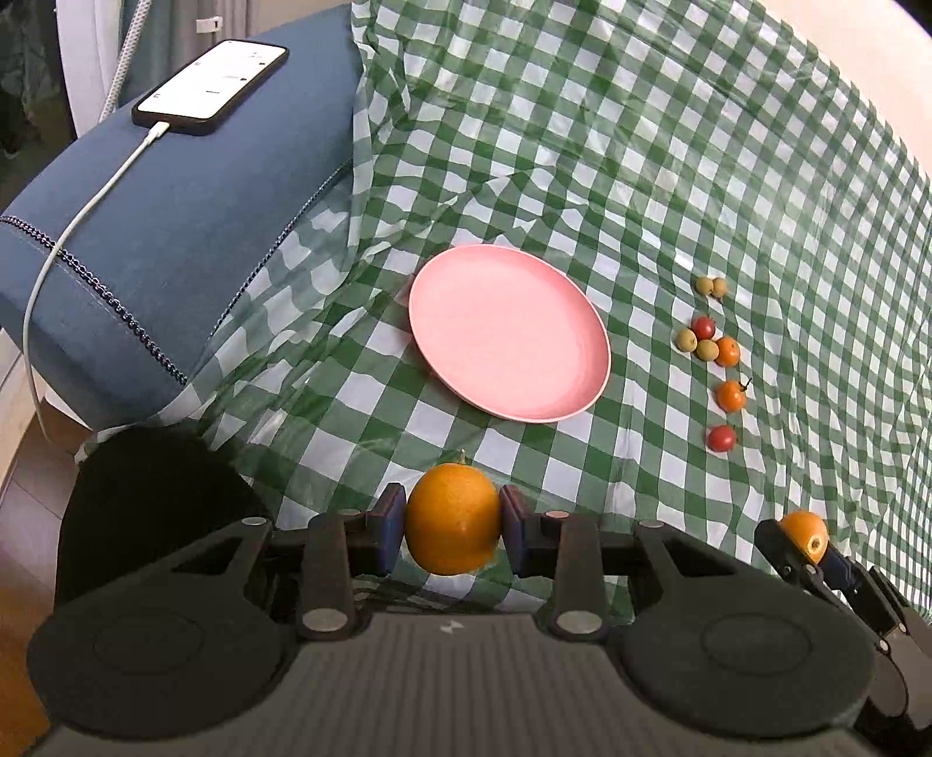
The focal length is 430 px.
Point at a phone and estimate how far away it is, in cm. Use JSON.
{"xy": [196, 101], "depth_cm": 21.9}
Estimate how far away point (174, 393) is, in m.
0.24
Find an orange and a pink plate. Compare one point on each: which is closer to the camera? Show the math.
Orange: pixel (451, 513), depth ≈ 12.8 cm
Pink plate: pixel (502, 326), depth ≈ 40.3 cm
Depths: 12.8 < 40.3
Closer: orange
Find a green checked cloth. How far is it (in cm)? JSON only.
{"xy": [648, 145], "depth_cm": 52.6}
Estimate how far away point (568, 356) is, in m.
0.41
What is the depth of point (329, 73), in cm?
32.7
